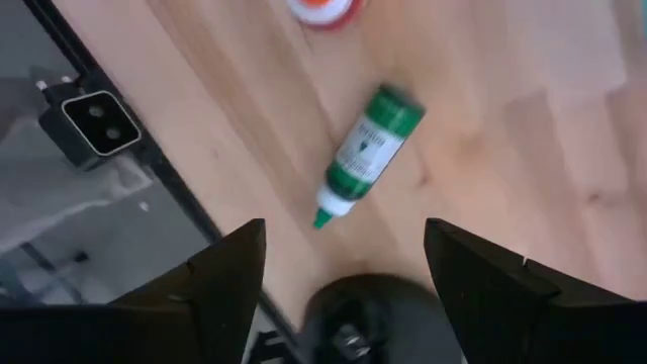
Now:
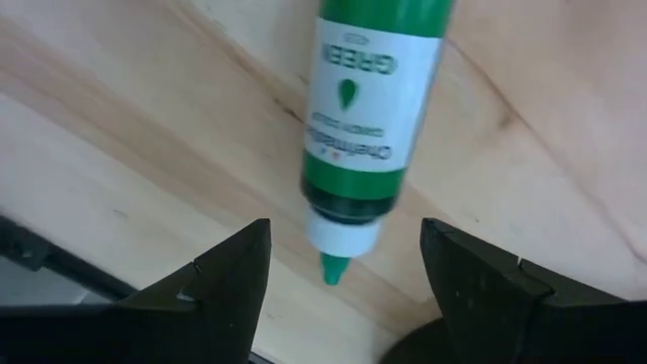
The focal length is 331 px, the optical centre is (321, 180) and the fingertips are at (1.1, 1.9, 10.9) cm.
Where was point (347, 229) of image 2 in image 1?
[337, 200]
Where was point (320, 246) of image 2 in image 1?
[321, 204]
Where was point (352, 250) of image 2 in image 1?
[336, 212]
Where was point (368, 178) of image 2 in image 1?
[357, 181]
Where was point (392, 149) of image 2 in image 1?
[372, 173]
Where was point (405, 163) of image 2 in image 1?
[373, 181]
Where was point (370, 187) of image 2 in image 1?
[356, 185]
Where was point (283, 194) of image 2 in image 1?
[308, 174]
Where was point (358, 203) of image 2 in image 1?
[347, 190]
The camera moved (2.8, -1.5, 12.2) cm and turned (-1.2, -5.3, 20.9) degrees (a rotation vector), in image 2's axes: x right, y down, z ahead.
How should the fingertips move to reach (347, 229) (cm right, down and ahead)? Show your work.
Match in image 1: (337, 200)
Lens distortion: small
With the camera's turn undone = (337, 200) rotated by (1.2, 5.3, -20.9) degrees = (372, 181)
Parallax in y = 181 - 229 = -48 px
Pixels from centre = 181 - 180 = 1 px
Depth = (focal length * move down - pixels from centre * move ahead) / parallax = (331 * (-1.5) - 1 * 12.2) / (-48) = (-496.5 - 12.2) / (-48) = -508.7 / (-48) = 10.6 cm
Right of the camera = (x - centre x) * depth / focal length = (347 - 321) * 10.6 / 331 = 0.8 cm
Down from the camera = (y - centre y) * depth / focal length = (229 - 180) * 10.6 / 331 = 1.6 cm
From the fingertips = (right, down, depth) - fingertips = (0.8, 1.6, 10.6) - (1.1, 1.9, 10.9) = (-0.3, -0.3, -0.3) cm
Between the fingers? yes
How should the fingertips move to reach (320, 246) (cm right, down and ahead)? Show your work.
Match in image 1: (321, 204)
Lens distortion: small
With the camera's turn undone = (321, 204) rotated by (1.2, 5.3, -20.9) degrees = (358, 190)
Parallax in y = 190 - 246 = -56 px
Pixels from centre = 190 - 180 = 10 px
Depth = (focal length * move down - pixels from centre * move ahead) / parallax = (331 * (-1.5) - 10 * 12.2) / (-56) = (-496.5 - 122) / (-56) = -618.5 / (-56) = 11.0 cm
Right of the camera = (x - centre x) * depth / focal length = (320 - 321) * 11.0 / 331 = 0.0 cm
Down from the camera = (y - centre y) * depth / focal length = (246 - 180) * 11.0 / 331 = 2.2 cm
From the fingertips = (right, down, depth) - fingertips = (0.0, 2.2, 11.0) - (1.1, 1.9, 10.9) = (-1.1, 0.3, 0.1) cm
Between the fingers? yes
